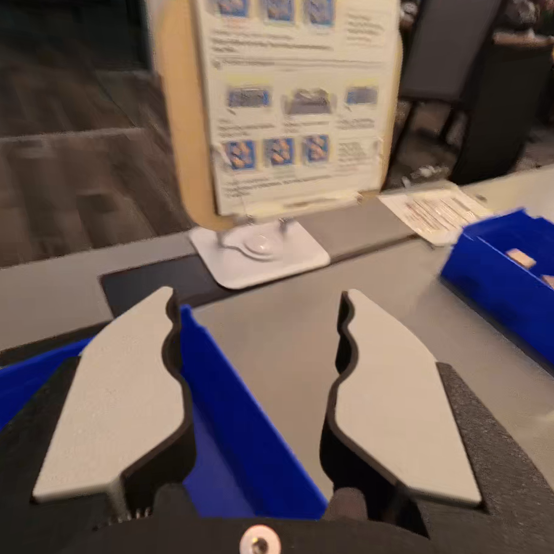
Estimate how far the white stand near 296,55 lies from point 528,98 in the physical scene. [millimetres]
Just about 1383 millimetres.
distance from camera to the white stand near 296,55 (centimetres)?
I'd say 43 centimetres.
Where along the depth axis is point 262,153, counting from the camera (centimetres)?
That's 44 centimetres.
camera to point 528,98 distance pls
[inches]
Close to 55 inches.
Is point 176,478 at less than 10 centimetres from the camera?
yes
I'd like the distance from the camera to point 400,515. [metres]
It's roughly 0.06 metres from the lens.
